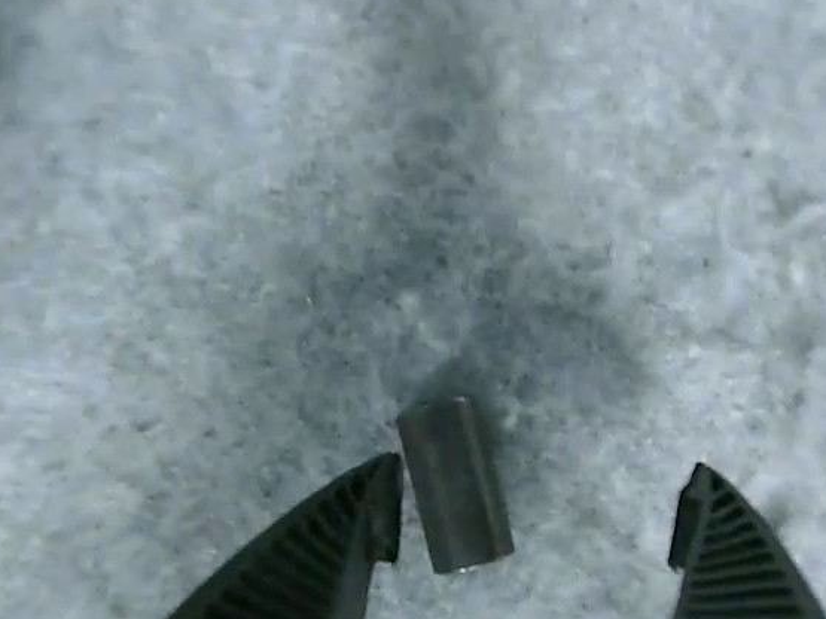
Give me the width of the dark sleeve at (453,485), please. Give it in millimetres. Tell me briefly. The estimated width of the dark sleeve at (453,485) is 18 millimetres.
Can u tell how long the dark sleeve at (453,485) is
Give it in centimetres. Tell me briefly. Judging from the image, the dark sleeve at (453,485) is about 3.4 centimetres long.
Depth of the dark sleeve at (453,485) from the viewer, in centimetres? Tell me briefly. The distance from the camera to the dark sleeve at (453,485) is 13.9 centimetres.
